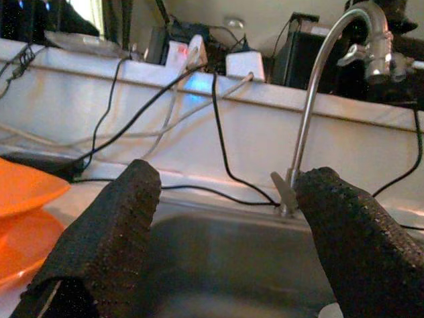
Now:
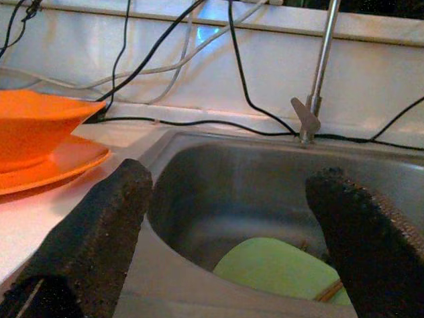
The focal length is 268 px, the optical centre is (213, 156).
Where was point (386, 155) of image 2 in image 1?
hidden
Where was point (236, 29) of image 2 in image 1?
[220, 101]
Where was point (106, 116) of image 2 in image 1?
[83, 175]
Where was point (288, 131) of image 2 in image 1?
[268, 201]
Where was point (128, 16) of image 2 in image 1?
[115, 81]
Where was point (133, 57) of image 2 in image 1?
[117, 119]
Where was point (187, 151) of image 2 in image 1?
[160, 223]
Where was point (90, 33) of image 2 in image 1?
[77, 93]
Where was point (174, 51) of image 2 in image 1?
[157, 117]
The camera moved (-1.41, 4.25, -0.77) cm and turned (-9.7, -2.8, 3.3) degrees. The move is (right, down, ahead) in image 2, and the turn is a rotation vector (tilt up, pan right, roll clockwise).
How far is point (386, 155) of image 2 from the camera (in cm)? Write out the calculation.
In image 1: hidden, so can't triangulate
Depth by eye ≈ 48.2 cm
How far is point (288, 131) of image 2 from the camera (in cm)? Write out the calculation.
In image 1: (268, 201)
Lens distortion: small
Corrected for the turn = (268, 201) rotated by (9.7, 2.8, -3.3) degrees = (282, 152)
Parallax in y = 152 - 131 = 21 px
Pixels from centre = 152 - 156 = -4 px
Depth = (focal length × move down - pixels from centre × move ahead) / parallax = (268 × 4.25 - (-4) × (-0.77)) / 21 = (1139 - 3.08) / 21 = 1135.92 / 21 = 54.1 cm
